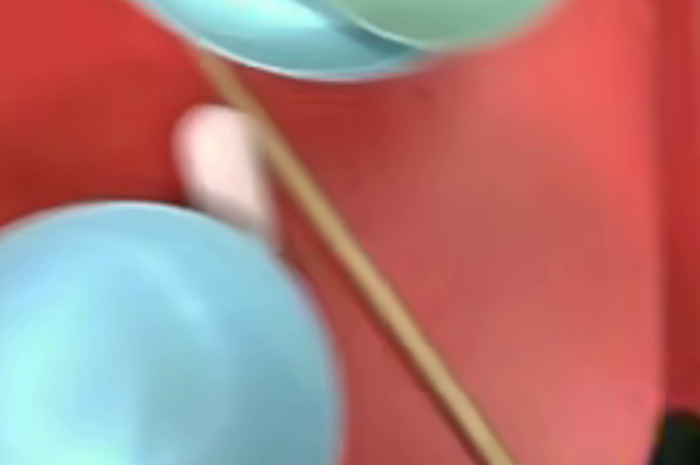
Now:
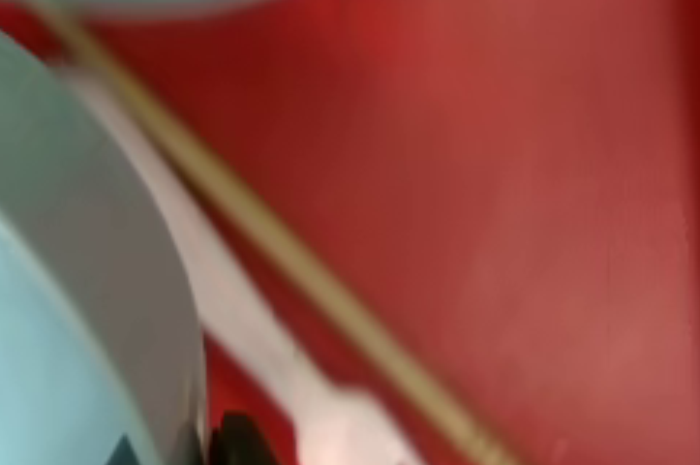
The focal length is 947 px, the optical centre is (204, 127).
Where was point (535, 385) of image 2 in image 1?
[534, 409]
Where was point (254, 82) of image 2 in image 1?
[356, 145]
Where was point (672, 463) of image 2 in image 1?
out of view
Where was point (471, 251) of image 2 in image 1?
[496, 296]
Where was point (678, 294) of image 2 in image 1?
[641, 351]
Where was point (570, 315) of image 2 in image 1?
[563, 357]
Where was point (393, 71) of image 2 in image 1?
[452, 150]
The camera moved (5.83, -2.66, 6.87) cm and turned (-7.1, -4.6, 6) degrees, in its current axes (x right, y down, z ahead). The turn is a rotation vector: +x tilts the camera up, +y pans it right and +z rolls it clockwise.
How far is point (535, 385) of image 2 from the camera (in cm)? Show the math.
Same point in image 1: (534, 409)
Lens distortion: small
With the camera's turn undone = (534, 409) rotated by (7.1, 4.6, -6) degrees = (634, 253)
Disparity in y = 253 - 385 = -132 px
Pixels from centre = 253 - 127 = 126 px
Depth = (focal length * move down - pixels from centre * move ahead) / disparity = (947 * (-2.66) - 126 * 6.87) / (-132) = (-2519.02 - 865.62) / (-132) = -3384.64 / (-132) = 25.6 cm
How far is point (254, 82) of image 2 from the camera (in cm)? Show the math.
Same point in image 1: (356, 145)
Lens distortion: small
With the camera's turn undone = (356, 145) rotated by (7.1, 4.6, -6) degrees = (431, 6)
Disparity in x = 431 - 254 = 177 px
Pixels from centre = 431 - 204 = 227 px
Depth = (focal length * move right - pixels from centre * move ahead) / disparity = (947 * 5.83 - 227 * 6.87) / 177 = (5521.01 - 1559.49) / 177 = 3961.52 / 177 = 22.4 cm
